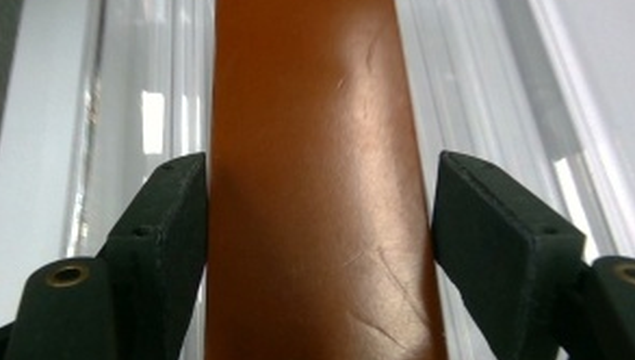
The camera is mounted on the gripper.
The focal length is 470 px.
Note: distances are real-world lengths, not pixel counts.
<question>What's the straight distance from the spot at (469, 116) over to the spot at (248, 5)? Reply in plain English.</question>
<answer>roughly 10.1 cm</answer>
<question>Could you estimate how far the spot at (248, 5) is from the camera? Reply in plain English.</question>
<answer>Somewhere near 11.2 cm.</answer>
<question>Of the spot at (586, 189) and the spot at (328, 293), which lies nearer to the camera? Reply in plain English.</question>
<answer>The spot at (328, 293) sits closer.</answer>
<question>distance from camera to the spot at (265, 237)? Reply in plain English.</question>
<answer>The spot at (265, 237) sits about 8.6 cm away.</answer>
<question>Please determine how far apart the spot at (633, 79) and the spot at (185, 90) are. Reply in plain English.</question>
<answer>About 17.4 cm.</answer>
<question>Does the gap between the lens and the spot at (185, 90) exceed 10 cm?</question>
<answer>Yes.</answer>
<question>Looking at this photo, what's the depth of the spot at (469, 116)? Reply in plain English.</question>
<answer>17.9 cm or so.</answer>
<question>Estimate the camera's range to the spot at (633, 79). Reply in plain English.</question>
<answer>About 18.9 cm from the camera.</answer>
